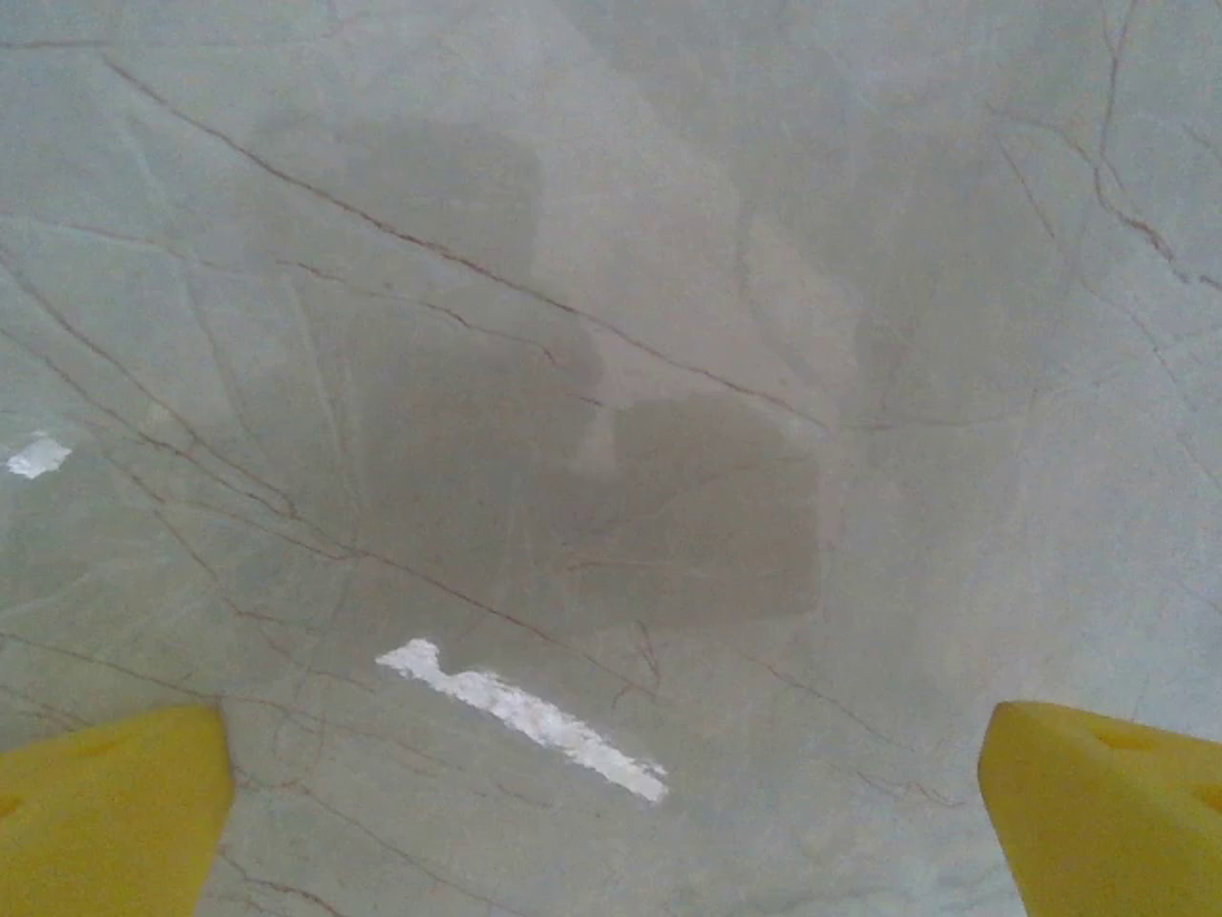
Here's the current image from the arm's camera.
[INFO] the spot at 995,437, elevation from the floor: 0 mm
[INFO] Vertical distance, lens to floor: 87 mm
